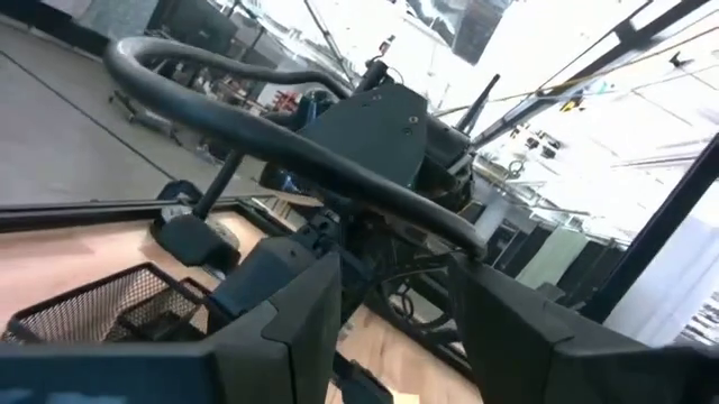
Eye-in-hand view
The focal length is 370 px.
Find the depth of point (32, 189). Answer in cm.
181 centimetres

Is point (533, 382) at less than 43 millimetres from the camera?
no

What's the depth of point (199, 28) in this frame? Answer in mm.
4001 millimetres

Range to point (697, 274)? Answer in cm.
307 centimetres

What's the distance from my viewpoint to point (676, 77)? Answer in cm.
287 centimetres

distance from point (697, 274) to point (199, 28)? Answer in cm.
540 centimetres

